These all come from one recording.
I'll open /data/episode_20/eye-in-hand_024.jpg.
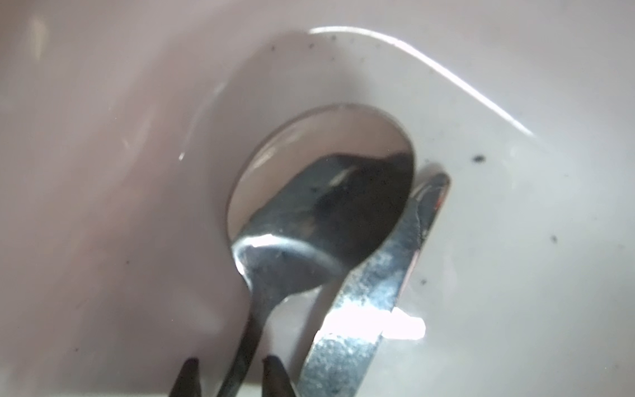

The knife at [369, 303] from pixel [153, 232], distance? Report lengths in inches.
about 2.2 inches
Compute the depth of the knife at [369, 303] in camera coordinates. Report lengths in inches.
about 4.0 inches
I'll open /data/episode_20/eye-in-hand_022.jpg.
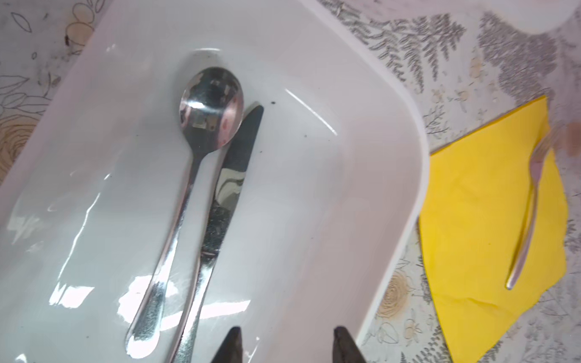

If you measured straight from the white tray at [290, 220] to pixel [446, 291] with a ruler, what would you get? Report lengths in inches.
about 6.8 inches
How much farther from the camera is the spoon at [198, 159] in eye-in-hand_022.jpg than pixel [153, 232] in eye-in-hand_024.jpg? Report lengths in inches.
3.6 inches
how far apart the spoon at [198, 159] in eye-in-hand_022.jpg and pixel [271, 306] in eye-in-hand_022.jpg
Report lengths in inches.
about 4.2 inches
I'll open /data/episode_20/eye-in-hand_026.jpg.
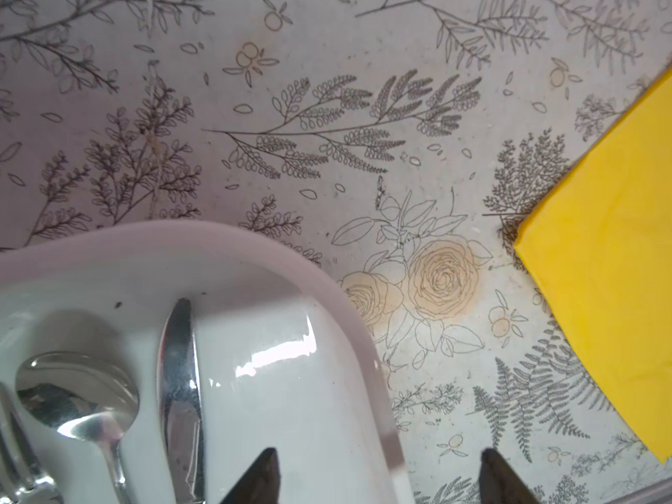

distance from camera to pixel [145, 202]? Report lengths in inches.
about 5.5 inches
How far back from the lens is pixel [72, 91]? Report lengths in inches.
about 5.1 inches
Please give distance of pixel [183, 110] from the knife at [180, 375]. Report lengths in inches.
about 3.9 inches
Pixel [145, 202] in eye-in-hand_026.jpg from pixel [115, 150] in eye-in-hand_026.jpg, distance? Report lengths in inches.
about 0.7 inches
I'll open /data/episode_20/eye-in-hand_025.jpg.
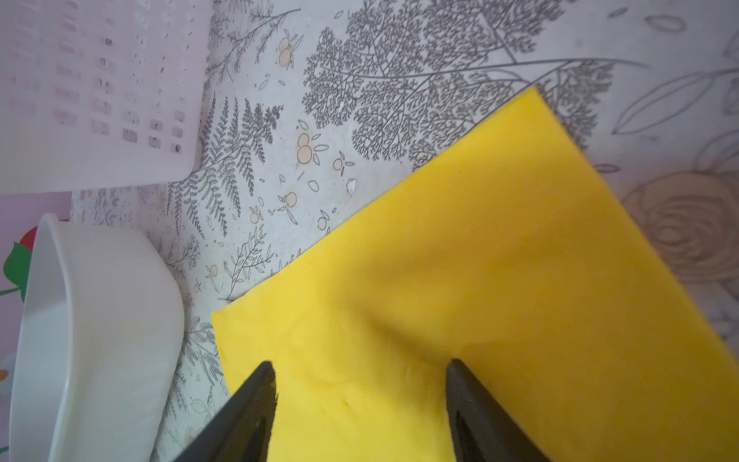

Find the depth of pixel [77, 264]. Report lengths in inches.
about 6.4 inches
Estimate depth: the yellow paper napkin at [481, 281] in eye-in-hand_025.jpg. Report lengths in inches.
about 3.7 inches
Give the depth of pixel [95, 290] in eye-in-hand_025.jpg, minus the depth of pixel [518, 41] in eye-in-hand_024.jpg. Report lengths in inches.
2.9 inches
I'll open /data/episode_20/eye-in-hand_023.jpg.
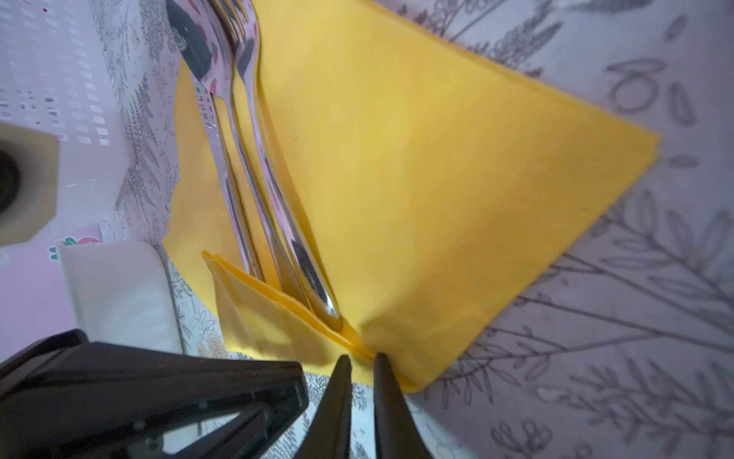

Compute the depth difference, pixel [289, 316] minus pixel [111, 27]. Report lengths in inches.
about -5.4 inches
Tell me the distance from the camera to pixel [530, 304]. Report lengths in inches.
about 2.5 inches
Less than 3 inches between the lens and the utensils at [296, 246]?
no
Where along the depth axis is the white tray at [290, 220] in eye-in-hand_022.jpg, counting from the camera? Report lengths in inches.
about 7.8 inches
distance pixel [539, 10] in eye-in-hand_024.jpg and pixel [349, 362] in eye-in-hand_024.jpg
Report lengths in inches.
about 3.4 inches
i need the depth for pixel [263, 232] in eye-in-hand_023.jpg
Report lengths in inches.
about 5.1 inches
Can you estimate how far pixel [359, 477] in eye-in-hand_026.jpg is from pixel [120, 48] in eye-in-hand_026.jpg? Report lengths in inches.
about 7.9 inches
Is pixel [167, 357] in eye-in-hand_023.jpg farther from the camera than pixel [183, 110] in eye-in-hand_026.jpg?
no
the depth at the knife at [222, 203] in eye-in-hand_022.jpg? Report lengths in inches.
about 7.1 inches
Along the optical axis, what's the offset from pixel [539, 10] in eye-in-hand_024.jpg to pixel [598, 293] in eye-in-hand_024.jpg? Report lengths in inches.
about 1.2 inches
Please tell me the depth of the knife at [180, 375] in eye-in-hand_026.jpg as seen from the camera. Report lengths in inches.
about 5.9 inches
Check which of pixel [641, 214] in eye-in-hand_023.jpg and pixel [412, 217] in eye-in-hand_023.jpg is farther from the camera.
pixel [412, 217] in eye-in-hand_023.jpg
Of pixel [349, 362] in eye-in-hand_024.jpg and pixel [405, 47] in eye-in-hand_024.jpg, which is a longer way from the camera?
pixel [349, 362] in eye-in-hand_024.jpg
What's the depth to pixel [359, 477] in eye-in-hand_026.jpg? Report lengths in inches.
about 6.9 inches
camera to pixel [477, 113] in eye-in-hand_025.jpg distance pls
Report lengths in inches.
about 3.9 inches
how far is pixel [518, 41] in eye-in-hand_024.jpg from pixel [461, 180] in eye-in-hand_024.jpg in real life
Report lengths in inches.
about 1.2 inches
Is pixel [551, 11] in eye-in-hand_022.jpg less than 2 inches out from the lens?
no
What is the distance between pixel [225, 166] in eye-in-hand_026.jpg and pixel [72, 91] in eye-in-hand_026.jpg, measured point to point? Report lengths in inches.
about 2.0 inches
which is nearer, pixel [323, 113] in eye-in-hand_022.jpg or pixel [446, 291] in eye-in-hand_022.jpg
pixel [323, 113] in eye-in-hand_022.jpg
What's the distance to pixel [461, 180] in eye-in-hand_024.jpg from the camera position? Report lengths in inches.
about 3.8 inches
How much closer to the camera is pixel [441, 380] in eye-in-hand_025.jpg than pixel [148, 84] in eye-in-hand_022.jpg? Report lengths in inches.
2.4 inches
